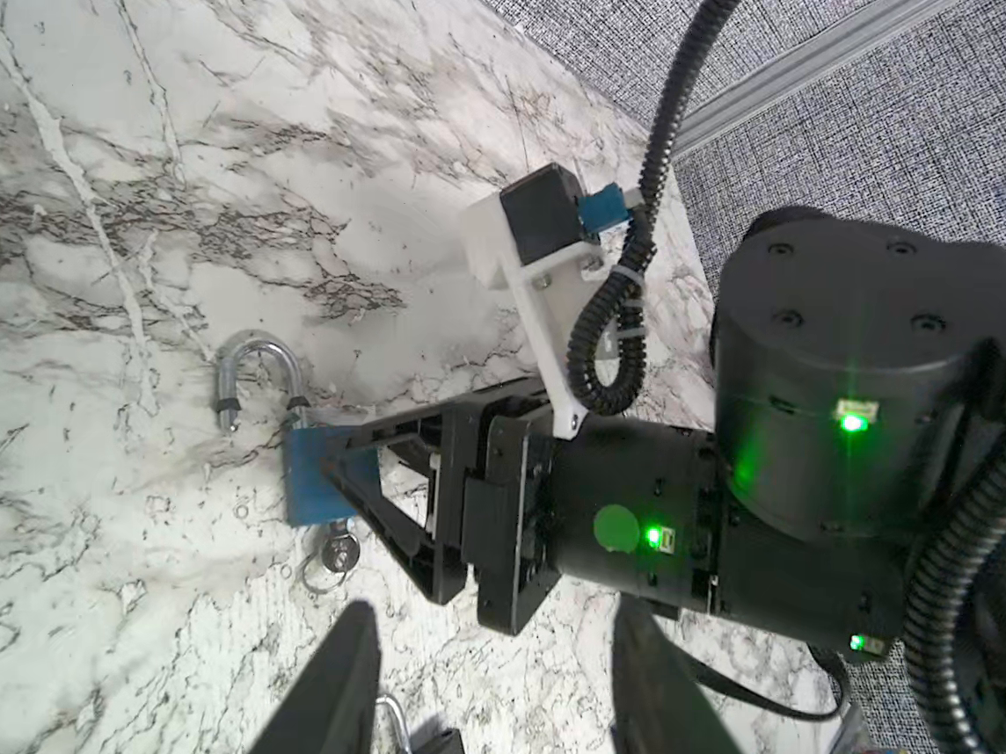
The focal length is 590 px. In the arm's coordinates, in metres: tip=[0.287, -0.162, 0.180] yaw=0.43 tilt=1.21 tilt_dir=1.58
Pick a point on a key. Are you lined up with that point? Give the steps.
Key: at (338, 554)
Where the gripper would land, going straight down: (96, 671)
Offset right in the image ~ 0.086 m
Offset up in the image ~ 0.043 m
Image right, in the arm's axes = (cos(yaw), sin(yaw)) = (cos(0.43), sin(0.43)) = (0.909, 0.417)
Image up, in the arm's axes = (-sin(yaw), cos(yaw)) = (-0.417, 0.909)
Move = offset right * image right + offset up * image up = 0.086 * (0.909, 0.417) + 0.043 * (-0.417, 0.909) = (0.060, 0.075) m
New position = tip + move = (0.287, -0.162) + (0.060, 0.075) = (0.347, -0.087) m
Distance to move = sqrt(0.060**2 + 0.075**2) = 0.096 m
Lined up (within 0.02 m)? 0.096 >= 0.02, so no
